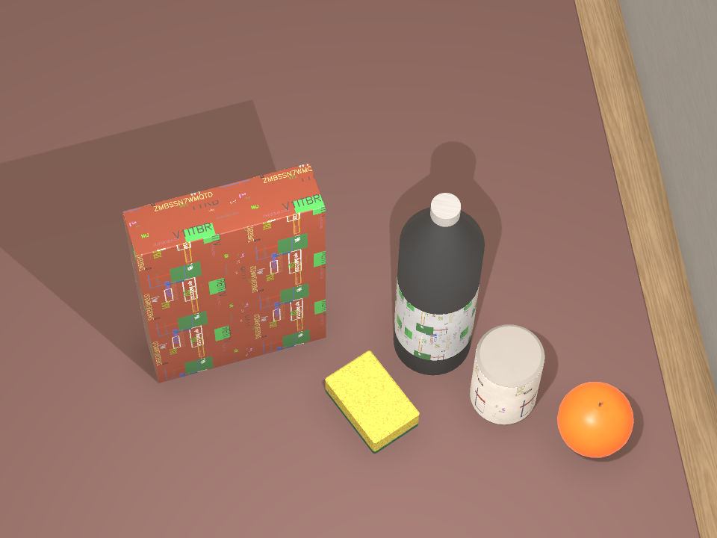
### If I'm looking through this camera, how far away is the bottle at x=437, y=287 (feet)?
6.7 feet.

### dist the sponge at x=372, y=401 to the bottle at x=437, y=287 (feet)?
0.7 feet.

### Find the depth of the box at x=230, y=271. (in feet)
6.7 feet.

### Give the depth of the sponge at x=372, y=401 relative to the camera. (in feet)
7.2 feet.

